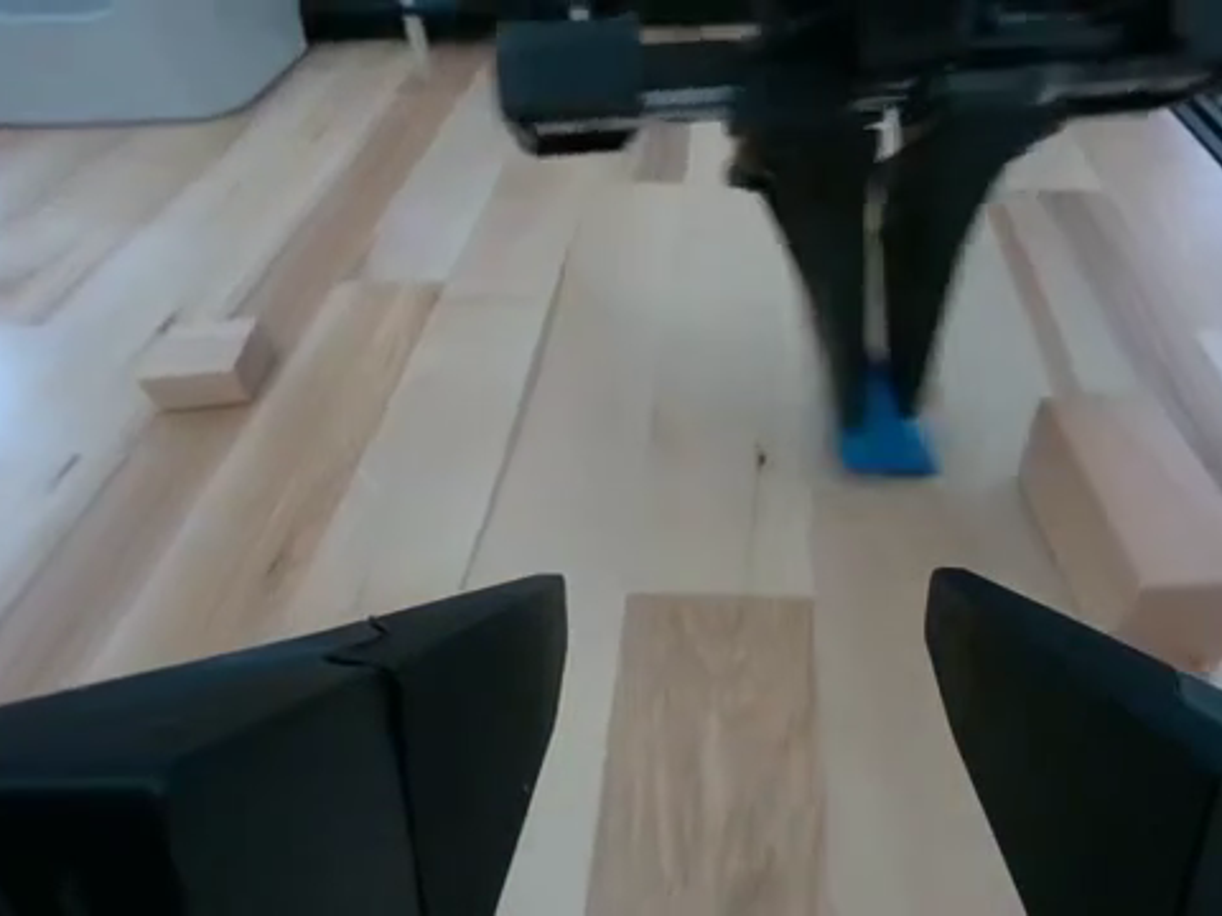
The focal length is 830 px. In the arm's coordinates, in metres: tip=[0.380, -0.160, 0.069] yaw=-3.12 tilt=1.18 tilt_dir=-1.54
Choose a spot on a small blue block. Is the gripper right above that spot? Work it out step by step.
Small blue block: at (887, 444)
Where the gripper would land: (730, 856)
Error right in the picture ≈ 0.049 m
Error up in the picture ≈ 0.106 m
Picture right, in the arm's axes = (cos(yaw), sin(yaw)) = (cos(-3.12), sin(-3.12)) = (-1.000, -0.022)
Picture up, in the arm's axes = (-sin(yaw), cos(yaw)) = (0.022, -1.000)
Move = error right · picture right + error up · picture up = 0.049 · (-1.000, -0.022) + 0.106 · (0.022, -1.000) = (-0.047, -0.107) m
Goal = tip + move = (0.380, -0.160) + (-0.047, -0.107) = (0.333, -0.267) m
Length of the move = √((-0.047)² + (-0.107)²) = 0.117 m
Lined up (within 0.02 m)? 0.117 ≥ 0.02, so no
